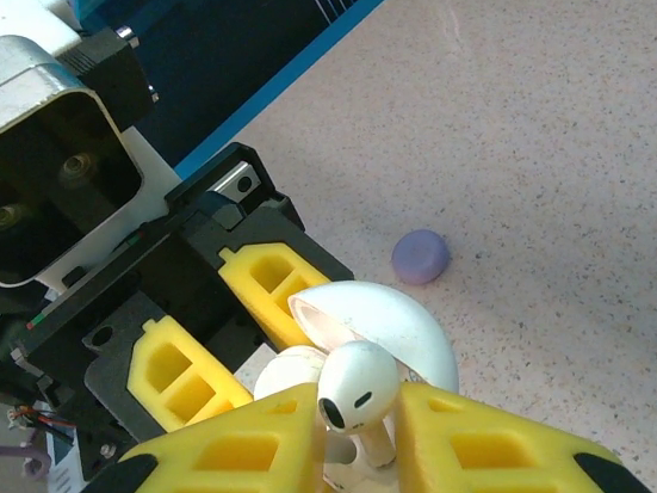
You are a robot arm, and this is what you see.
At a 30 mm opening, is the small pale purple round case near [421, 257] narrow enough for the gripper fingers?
no

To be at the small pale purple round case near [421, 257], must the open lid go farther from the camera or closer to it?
farther

